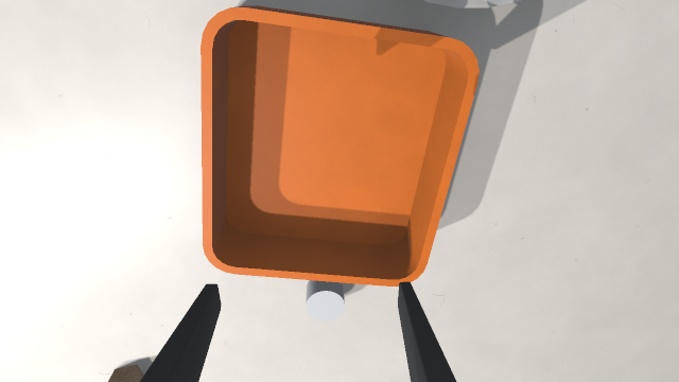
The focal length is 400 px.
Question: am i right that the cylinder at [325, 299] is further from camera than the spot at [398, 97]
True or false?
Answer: True.

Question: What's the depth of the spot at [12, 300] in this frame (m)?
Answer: 0.33 m.

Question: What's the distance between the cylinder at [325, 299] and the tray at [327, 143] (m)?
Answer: 0.12 m.

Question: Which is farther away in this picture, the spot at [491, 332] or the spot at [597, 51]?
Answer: The spot at [491, 332].

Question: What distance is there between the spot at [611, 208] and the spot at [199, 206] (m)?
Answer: 0.32 m.

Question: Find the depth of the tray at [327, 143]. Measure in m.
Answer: 0.28 m.

